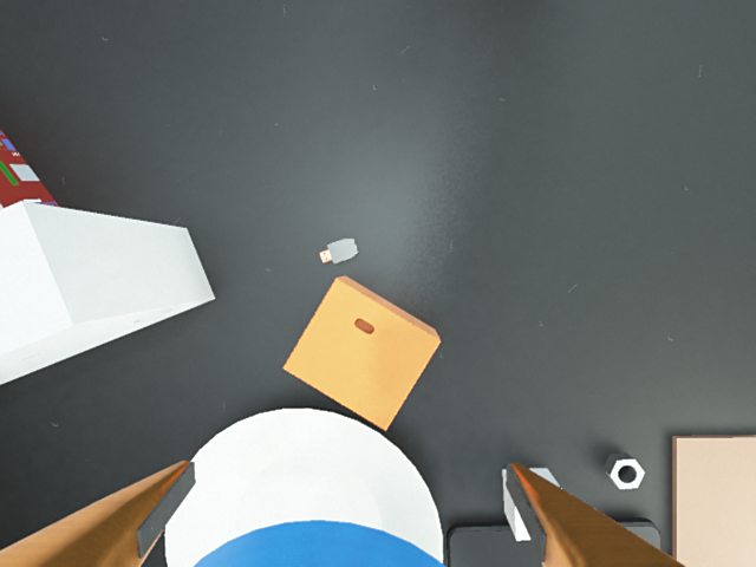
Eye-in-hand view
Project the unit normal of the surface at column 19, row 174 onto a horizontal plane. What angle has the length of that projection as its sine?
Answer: Approximately 74 degrees
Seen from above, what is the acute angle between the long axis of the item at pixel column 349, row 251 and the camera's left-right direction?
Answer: Approximately 19 degrees
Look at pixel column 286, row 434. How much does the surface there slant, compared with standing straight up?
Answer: Approximately 61 degrees
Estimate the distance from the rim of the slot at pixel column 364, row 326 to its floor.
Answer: Approximately 1.2cm
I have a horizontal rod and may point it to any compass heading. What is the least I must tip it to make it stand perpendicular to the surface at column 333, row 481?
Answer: Approximately 90 degrees
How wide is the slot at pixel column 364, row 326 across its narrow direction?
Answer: Approximately 0.6cm
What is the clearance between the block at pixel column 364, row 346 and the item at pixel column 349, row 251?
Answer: Approximately 1.0cm
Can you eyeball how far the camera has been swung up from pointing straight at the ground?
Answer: Approximately 4 degrees
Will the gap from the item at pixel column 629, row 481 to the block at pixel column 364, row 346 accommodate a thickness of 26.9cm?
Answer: No
